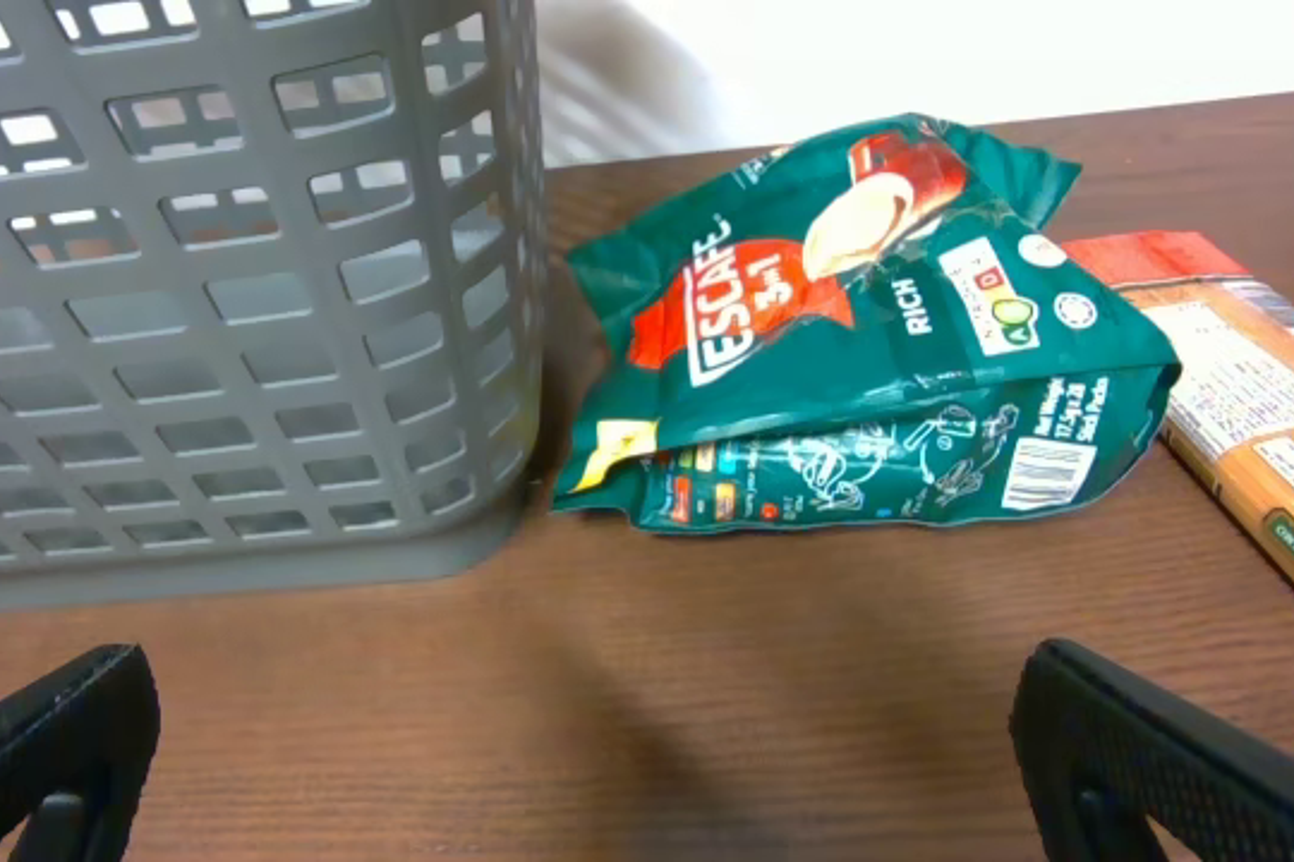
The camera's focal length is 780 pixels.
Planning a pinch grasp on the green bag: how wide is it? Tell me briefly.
roughly 9.2 inches
